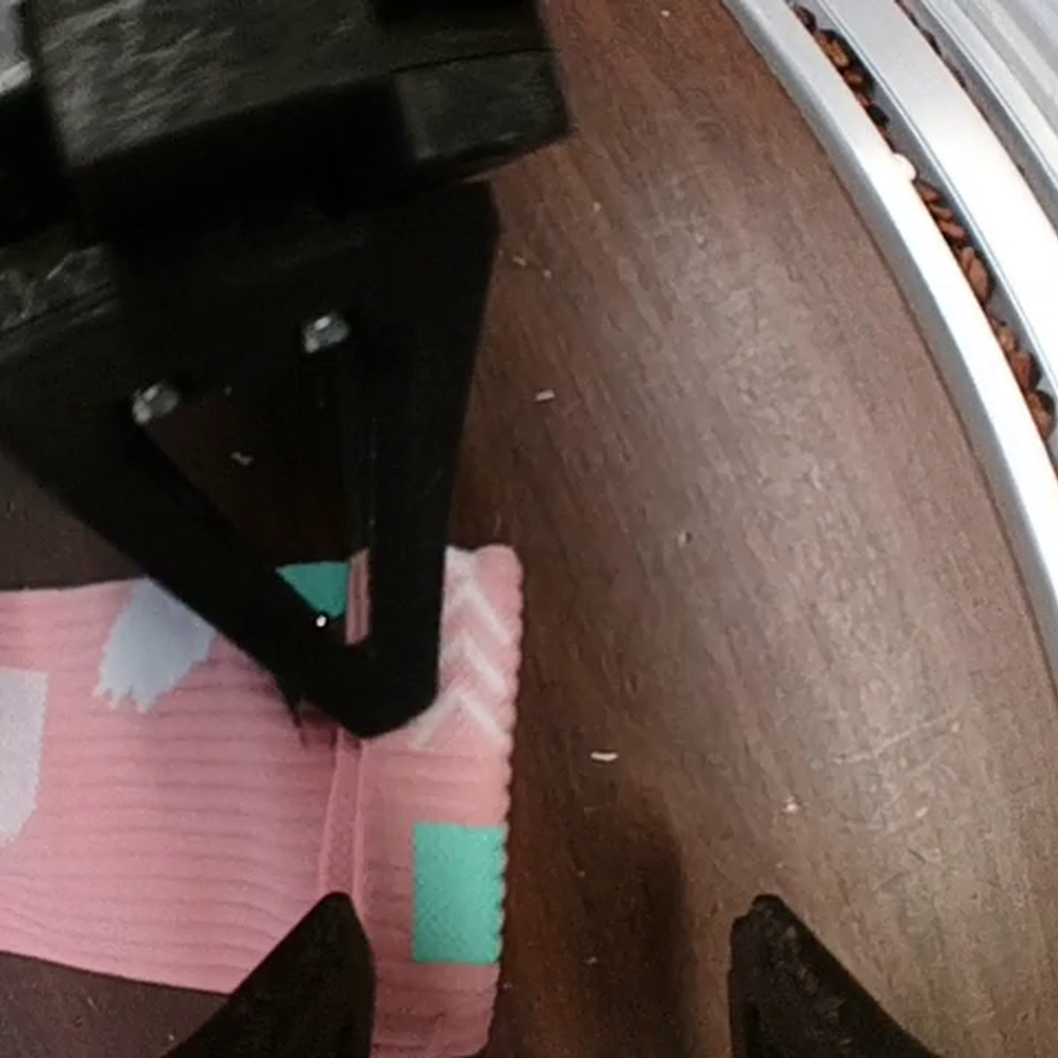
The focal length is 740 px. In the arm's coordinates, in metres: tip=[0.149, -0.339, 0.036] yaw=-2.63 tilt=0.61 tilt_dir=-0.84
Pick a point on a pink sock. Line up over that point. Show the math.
Pink sock: at (65, 776)
Where the gripper would land: (575, 882)
Error right in the image ~ -0.103 m
Error up in the image ~ 0.012 m
Image right, in the arm's axes = (cos(yaw), sin(yaw)) = (cos(-2.63), sin(-2.63)) = (-0.872, -0.490)
Image up, in the arm's axes = (-sin(yaw), cos(yaw)) = (0.490, -0.872)
Move = error right * image right + error up * image up = -0.103 * (-0.872, -0.490) + 0.012 * (0.490, -0.872) = (0.096, 0.040) m
Target = tip + move = (0.149, -0.339) + (0.096, 0.040) = (0.245, -0.299) m
Distance to move = sqrt(0.096**2 + 0.040**2) = 0.104 m
Lined up to begin with (within 0.02 m)? 0.104 >= 0.02, so no
